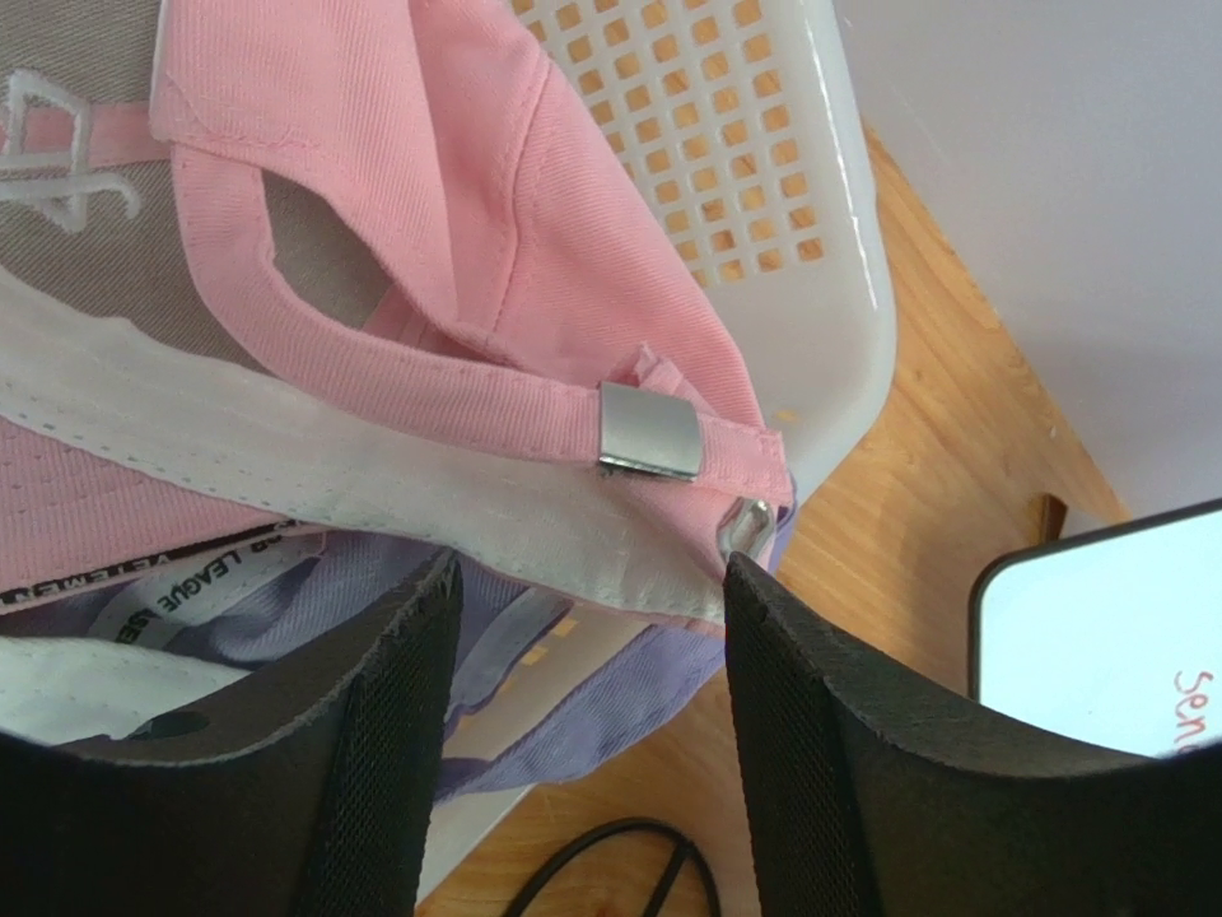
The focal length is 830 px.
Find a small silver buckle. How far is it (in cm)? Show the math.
Pixel: (648, 418)
Opposite edges: (600, 424), (702, 439)
Apparent size = √((702 - 600)² + (439 - 424)²) = 103 px
Actual size ≈ 1.9 cm
Depth = focal length · actual size / apparent size = 830 · 1.9 / 103 = 15.3 cm
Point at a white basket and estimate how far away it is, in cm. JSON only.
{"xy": [710, 78], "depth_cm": 25.8}
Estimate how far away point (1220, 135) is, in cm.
40.0
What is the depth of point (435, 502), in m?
0.133
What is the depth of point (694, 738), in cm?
36.5
